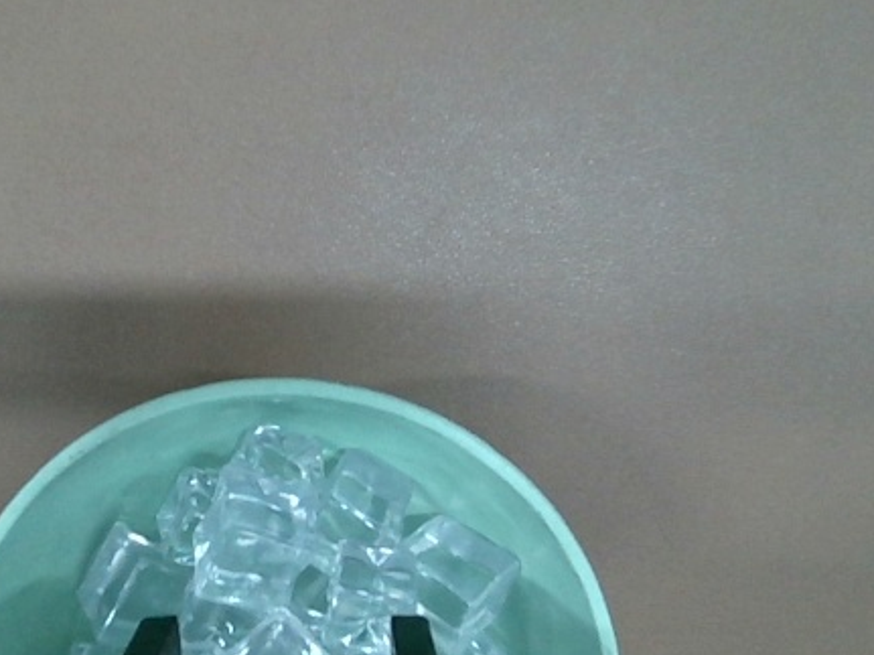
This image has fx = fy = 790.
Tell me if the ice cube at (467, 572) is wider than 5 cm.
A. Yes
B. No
B
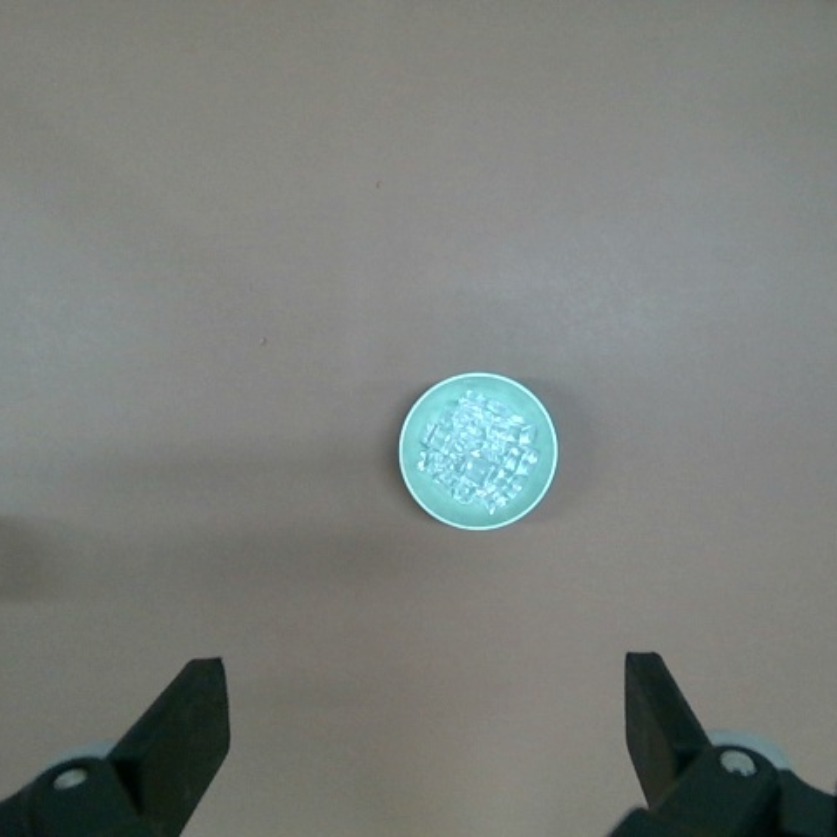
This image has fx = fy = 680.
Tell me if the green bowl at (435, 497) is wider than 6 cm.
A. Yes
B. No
A
